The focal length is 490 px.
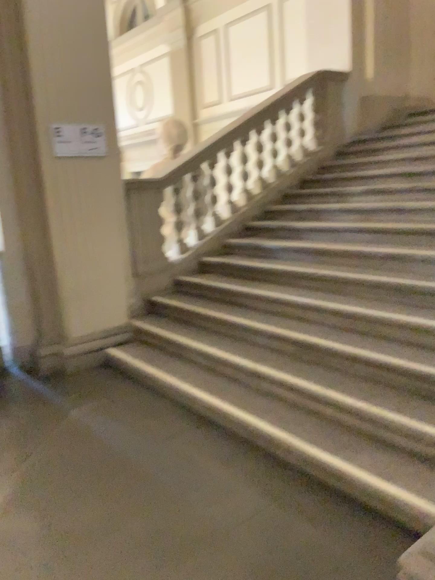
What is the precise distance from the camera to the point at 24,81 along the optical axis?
374 cm

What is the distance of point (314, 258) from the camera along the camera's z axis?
403cm

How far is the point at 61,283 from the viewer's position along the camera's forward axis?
12.9 feet

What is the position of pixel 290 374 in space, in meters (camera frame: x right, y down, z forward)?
(0.43, 0.52, 2.95)

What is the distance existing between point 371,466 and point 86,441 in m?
1.59

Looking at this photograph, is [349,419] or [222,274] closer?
[349,419]

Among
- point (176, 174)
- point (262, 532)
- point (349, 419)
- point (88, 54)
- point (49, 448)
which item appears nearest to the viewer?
point (262, 532)

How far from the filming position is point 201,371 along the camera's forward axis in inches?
136

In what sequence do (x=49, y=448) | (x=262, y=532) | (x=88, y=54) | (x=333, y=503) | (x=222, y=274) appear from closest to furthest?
(x=262, y=532), (x=333, y=503), (x=49, y=448), (x=88, y=54), (x=222, y=274)

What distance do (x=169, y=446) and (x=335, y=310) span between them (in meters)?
1.45

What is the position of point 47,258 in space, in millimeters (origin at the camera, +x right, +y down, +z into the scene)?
(-1379, -242, 3924)

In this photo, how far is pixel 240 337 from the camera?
3.56 m

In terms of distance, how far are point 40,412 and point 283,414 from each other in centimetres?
165

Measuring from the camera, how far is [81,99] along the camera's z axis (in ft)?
12.5

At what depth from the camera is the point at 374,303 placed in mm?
3217

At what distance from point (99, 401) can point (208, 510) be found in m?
1.46

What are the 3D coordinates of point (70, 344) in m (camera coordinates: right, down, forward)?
(-1.24, 0.47, 4.06)

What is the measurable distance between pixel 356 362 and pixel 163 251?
2.53m

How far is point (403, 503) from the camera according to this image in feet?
6.34

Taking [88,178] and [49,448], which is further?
[88,178]

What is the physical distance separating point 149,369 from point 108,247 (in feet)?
3.85

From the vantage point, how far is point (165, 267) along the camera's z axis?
481 cm

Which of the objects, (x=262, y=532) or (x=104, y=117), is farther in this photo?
(x=104, y=117)
